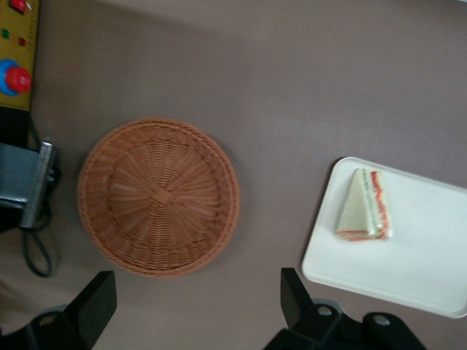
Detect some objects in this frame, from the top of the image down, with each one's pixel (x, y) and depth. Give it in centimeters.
1. round wicker basket: [160, 197]; 55.7 cm
2. sandwich: [365, 215]; 50.1 cm
3. white tray: [423, 266]; 58.5 cm

